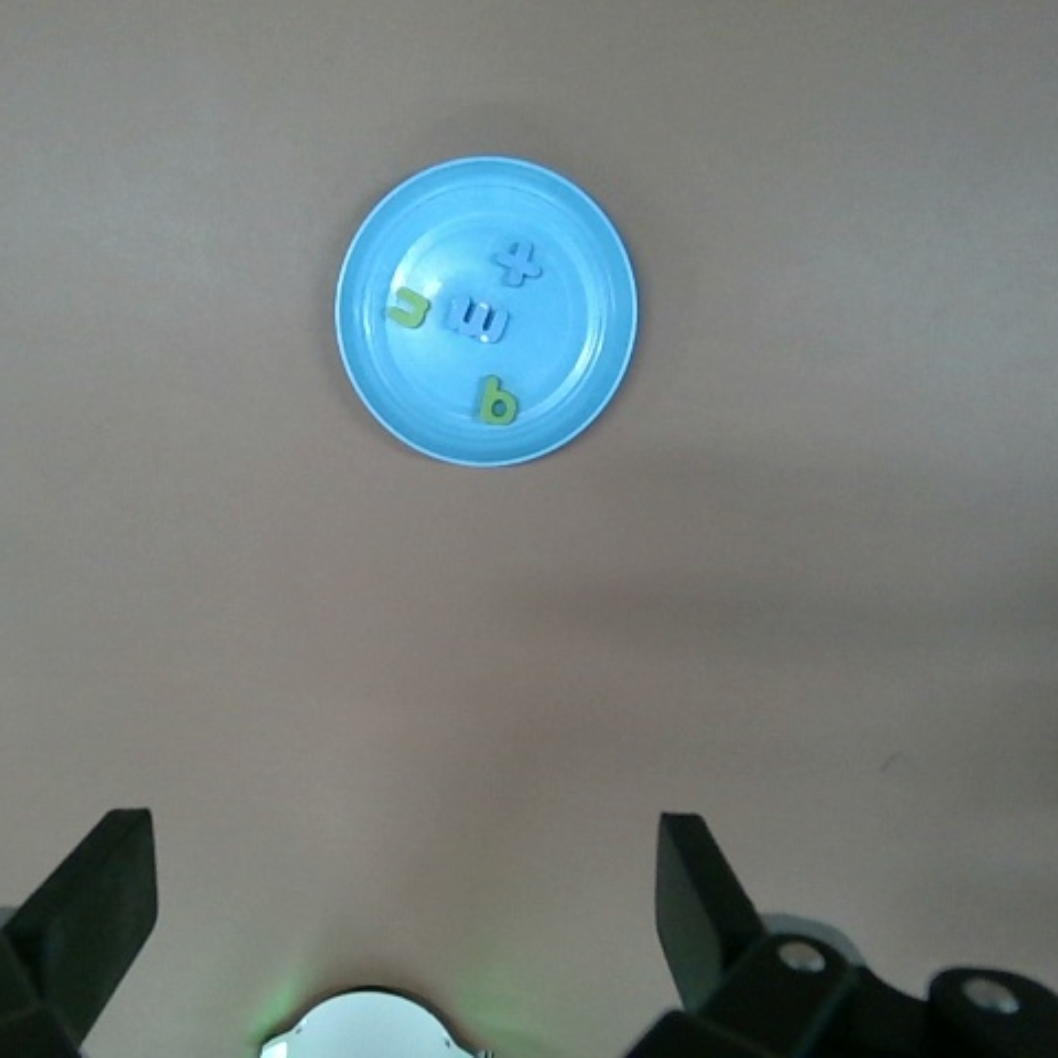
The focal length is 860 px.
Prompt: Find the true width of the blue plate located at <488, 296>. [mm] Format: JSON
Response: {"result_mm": 199}

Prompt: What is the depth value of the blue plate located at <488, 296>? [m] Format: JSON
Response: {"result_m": 0.581}

